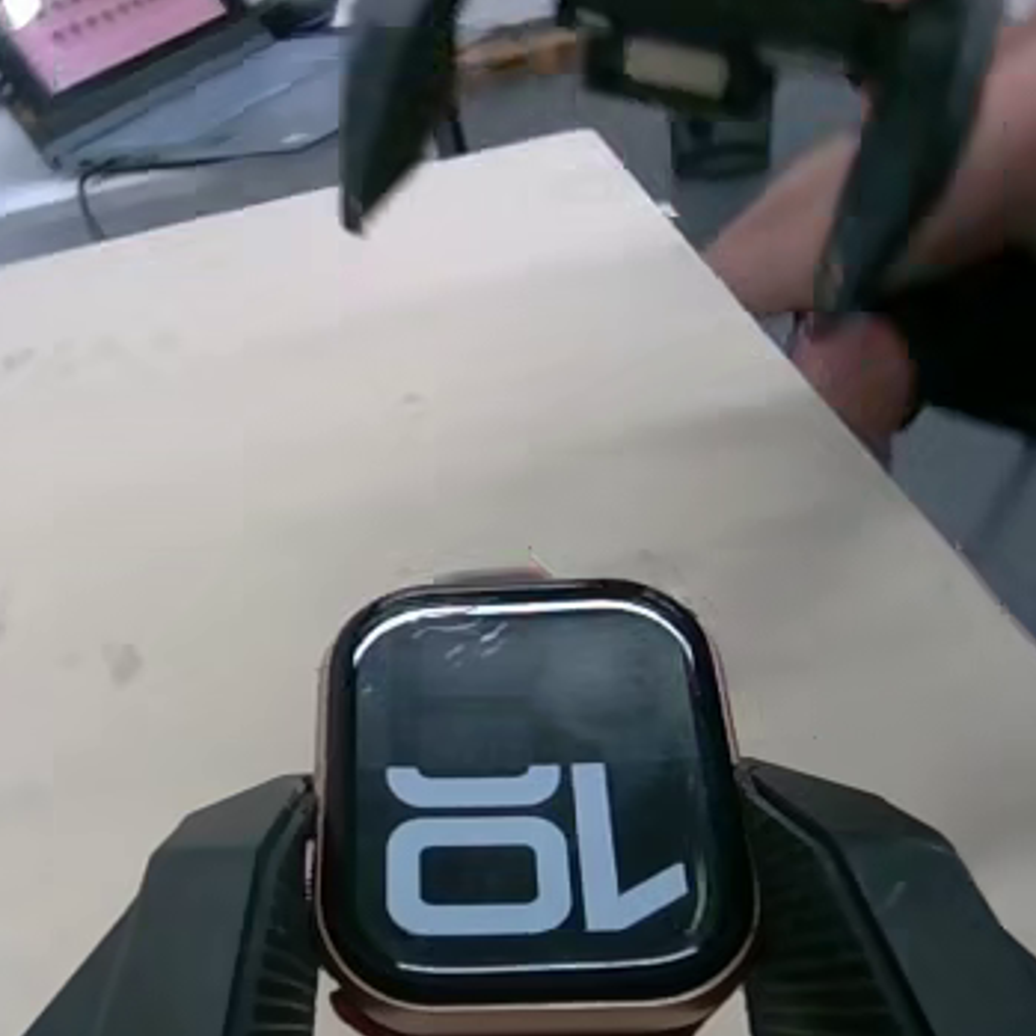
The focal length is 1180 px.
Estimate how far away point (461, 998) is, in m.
0.085
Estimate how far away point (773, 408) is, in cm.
42.5
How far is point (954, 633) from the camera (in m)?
0.284
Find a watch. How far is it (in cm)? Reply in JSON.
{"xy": [535, 892], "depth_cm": 8.9}
